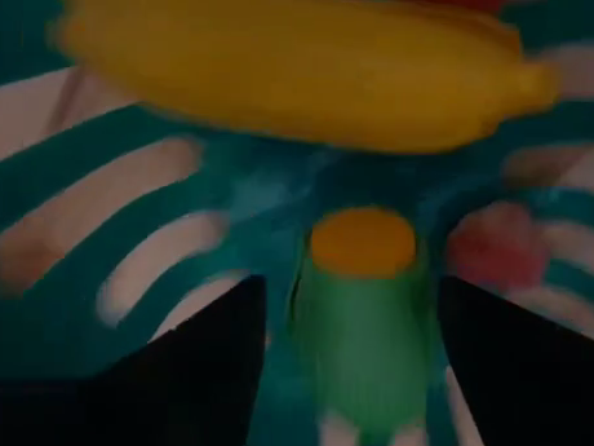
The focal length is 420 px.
distance camera to pixel [572, 232] - 0.14 m.
depth reading for pixel [314, 204] - 0.14 m.
straight-line distance pixel [314, 204] to pixel [342, 370] - 0.05 m.
more distant: pixel [57, 92] or pixel [342, 370] - Pixel [57, 92].
d(pixel [57, 92], pixel [12, 114]) - 0.02 m.
pixel [12, 114] camera distance - 0.14 m.
